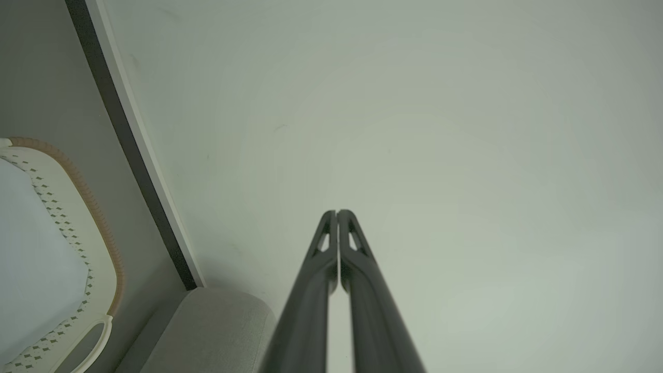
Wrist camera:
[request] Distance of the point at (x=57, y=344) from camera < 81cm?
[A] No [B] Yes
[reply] B
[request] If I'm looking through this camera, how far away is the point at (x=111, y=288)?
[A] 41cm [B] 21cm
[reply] A
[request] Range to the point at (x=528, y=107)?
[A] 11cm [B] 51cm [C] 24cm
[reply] B
